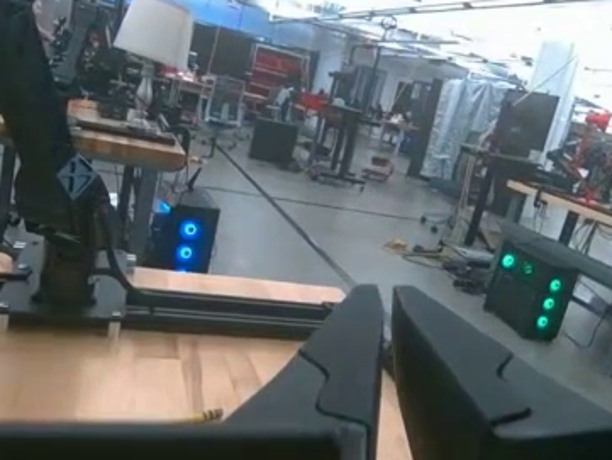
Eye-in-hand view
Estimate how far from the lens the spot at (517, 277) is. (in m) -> 3.33 metres
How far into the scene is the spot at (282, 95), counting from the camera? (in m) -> 5.32 metres
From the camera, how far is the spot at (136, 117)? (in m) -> 2.09 metres
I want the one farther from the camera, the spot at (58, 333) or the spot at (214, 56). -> the spot at (214, 56)
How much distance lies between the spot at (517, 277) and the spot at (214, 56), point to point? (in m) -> 3.36 metres
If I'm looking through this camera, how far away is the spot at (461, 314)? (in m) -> 3.34 metres
